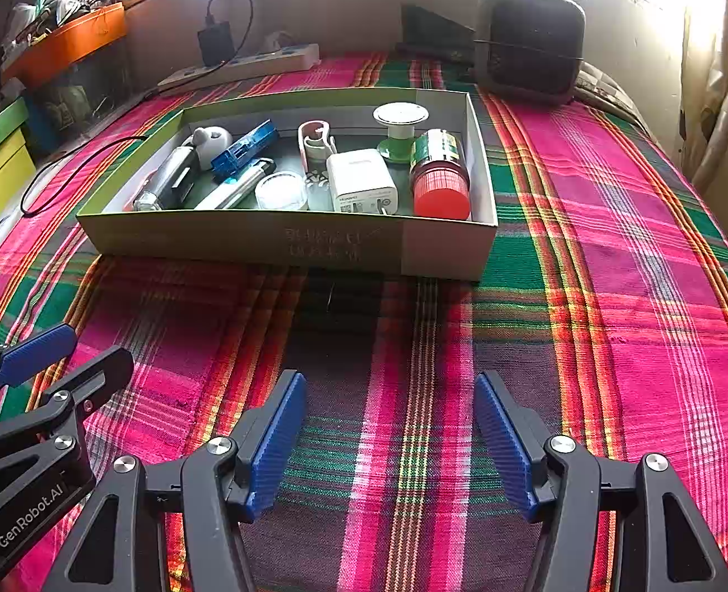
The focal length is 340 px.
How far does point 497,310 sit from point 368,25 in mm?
500

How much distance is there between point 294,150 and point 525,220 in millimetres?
164

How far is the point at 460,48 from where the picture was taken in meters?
0.378

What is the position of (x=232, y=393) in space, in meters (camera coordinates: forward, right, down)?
(0.126, -0.053, 0.039)

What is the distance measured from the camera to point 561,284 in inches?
5.78

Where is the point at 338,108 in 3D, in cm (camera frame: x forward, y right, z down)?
(22.9, -2.1, -14.0)

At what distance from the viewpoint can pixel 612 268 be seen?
15.1 cm

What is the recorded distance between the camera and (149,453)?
110 mm

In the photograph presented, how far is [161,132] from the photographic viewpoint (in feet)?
0.724

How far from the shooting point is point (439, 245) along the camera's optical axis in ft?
0.448

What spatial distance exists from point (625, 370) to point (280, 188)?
192 mm

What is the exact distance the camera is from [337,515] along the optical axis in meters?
0.097

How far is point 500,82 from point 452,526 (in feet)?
1.238

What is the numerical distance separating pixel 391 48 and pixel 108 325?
0.523 metres

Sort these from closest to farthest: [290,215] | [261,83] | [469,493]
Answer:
[469,493], [290,215], [261,83]

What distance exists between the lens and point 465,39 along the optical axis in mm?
362

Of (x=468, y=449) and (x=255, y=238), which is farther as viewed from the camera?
(x=255, y=238)

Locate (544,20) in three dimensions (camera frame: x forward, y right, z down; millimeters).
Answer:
(220, 173, -273)

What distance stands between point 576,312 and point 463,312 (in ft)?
0.184

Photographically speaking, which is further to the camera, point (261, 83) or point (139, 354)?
point (261, 83)

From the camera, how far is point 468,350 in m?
0.131

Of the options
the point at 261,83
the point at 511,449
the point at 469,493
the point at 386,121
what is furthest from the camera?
the point at 261,83
